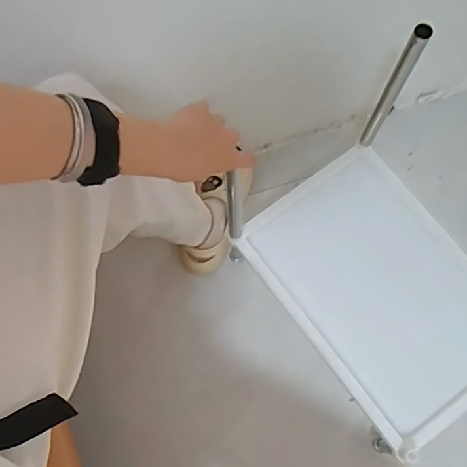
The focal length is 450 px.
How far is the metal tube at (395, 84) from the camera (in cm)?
64.1
